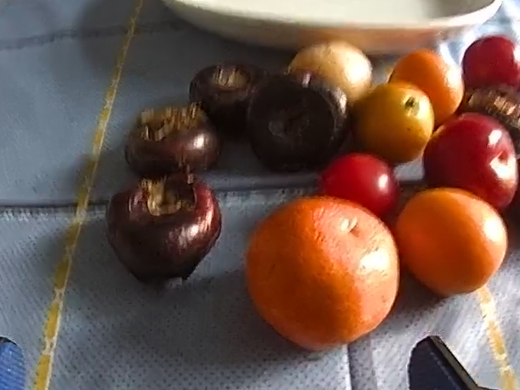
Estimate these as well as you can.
1. In the wrist camera's frame, what's the left/right, up/down and forward/back translation from the tangerine at (321, 265) to the dark chestnut at (165, 227)?
left by 0.046 m, up by 0.009 m and forward by 0.037 m
2. Is the tangerine narrow enough to fit between gripper fingers opened all the way to 0.02 m?
no
3. Quick check: is the dark chestnut too wide for fingers that open to 0.07 m?
no
